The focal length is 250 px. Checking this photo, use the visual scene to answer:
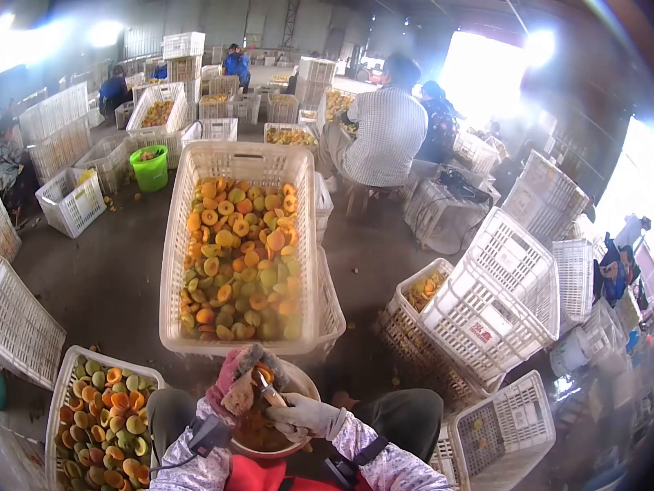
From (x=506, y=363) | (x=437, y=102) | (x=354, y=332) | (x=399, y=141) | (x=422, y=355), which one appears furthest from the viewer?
(x=437, y=102)

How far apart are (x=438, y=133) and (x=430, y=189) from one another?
71.1 cm

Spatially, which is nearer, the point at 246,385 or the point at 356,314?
the point at 246,385

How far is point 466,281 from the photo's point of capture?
21.23 inches

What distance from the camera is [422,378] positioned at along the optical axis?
781 millimetres

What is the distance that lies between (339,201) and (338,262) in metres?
0.48

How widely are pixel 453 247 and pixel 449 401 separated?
3.153ft

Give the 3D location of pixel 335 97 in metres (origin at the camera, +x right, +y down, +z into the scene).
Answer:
(0.080, -1.083, 1.619)

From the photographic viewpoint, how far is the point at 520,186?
1.43m

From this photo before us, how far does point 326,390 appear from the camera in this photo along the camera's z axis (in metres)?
0.72

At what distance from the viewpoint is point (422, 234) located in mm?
1400

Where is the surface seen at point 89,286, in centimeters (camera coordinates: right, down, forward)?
(-107.1, 16.9, 74.8)

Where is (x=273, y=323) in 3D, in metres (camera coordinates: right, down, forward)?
(-0.133, 0.196, 0.606)

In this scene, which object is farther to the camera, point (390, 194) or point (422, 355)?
point (390, 194)

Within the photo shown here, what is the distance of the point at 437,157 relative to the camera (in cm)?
167.7

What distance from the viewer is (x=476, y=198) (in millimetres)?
1288

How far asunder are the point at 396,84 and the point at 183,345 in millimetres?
1311

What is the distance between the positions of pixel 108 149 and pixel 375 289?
210.6 cm

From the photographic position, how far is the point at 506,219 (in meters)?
0.79

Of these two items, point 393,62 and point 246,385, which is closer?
point 246,385

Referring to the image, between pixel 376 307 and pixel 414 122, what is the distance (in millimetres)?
876

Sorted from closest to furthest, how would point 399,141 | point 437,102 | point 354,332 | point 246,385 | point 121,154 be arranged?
point 246,385
point 354,332
point 399,141
point 121,154
point 437,102

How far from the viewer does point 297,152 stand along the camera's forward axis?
2.146ft
